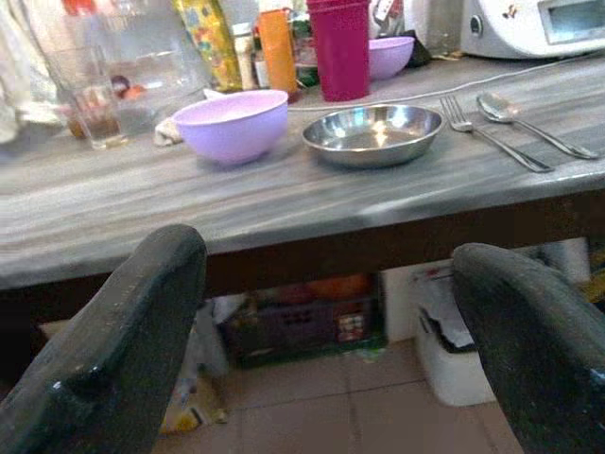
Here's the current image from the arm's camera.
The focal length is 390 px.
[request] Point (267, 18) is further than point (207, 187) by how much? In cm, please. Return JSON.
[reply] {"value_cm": 21.3}
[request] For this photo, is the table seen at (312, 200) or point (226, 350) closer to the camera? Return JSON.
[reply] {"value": "table seen at (312, 200)"}
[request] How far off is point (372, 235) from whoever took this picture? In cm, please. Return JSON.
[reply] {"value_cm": 34.6}
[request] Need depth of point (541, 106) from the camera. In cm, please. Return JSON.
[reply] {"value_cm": 49.4}
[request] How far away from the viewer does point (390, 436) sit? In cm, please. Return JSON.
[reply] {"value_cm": 87.9}
